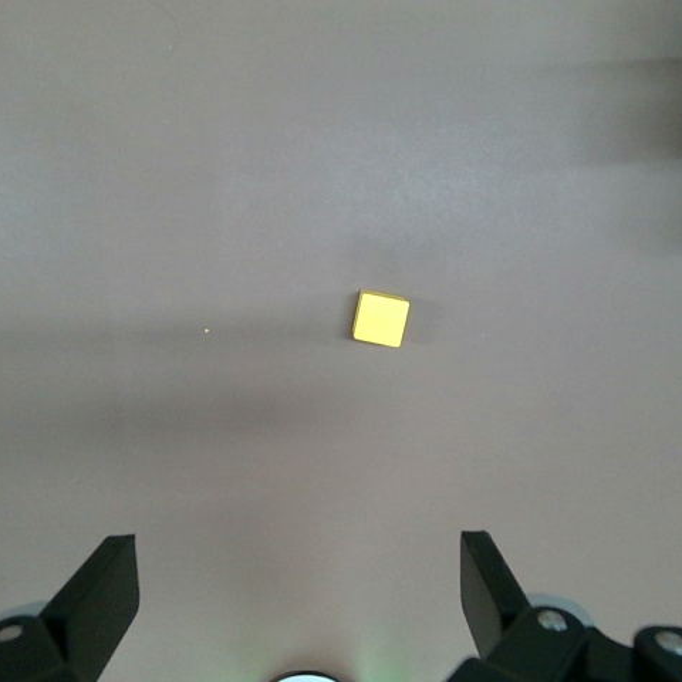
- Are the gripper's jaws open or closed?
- open
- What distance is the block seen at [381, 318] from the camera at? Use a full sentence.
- The block seen at [381, 318] is at a depth of 22.4 inches.
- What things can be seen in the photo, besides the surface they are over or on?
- a yellow cube, two black gripper fingers and part of a round, pale object at the bottom edge
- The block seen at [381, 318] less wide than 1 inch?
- no
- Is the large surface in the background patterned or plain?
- plain grey, with soft shadows
